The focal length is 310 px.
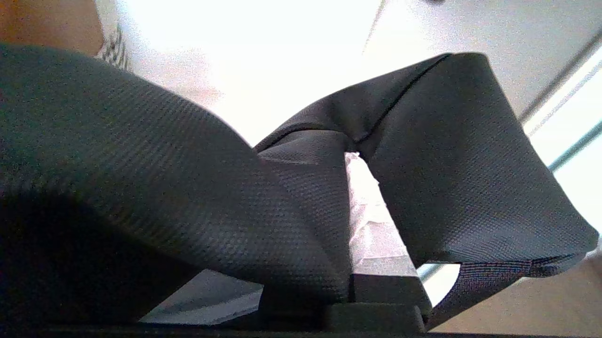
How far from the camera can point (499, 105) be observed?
14.5cm

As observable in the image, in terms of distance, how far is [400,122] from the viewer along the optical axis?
16.0cm

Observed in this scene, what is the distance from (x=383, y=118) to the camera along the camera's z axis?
0.163 metres

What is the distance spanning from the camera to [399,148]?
0.497 feet

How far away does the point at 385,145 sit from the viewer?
156 millimetres

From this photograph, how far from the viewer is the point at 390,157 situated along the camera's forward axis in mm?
149

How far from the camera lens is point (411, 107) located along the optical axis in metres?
0.161

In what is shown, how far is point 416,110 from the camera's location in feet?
0.520
